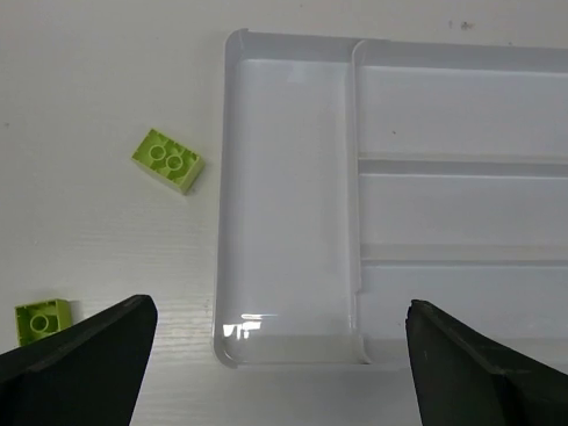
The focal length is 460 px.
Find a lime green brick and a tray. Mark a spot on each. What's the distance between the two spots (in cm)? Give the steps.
Lime green brick: at (160, 157), depth ≈ 37.7 cm
Tray: at (483, 182), depth ≈ 39.4 cm
Gap in the image plane ≈ 27.5 cm
Depth gap = 39.4 - 37.7 = 1.7 cm
Straight-line distance = √(gap in the image plane² + depth gap²) = √(27.5² + 1.7²) = 27.6 cm
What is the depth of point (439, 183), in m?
0.39
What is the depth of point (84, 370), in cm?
10.2
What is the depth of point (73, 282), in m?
0.36
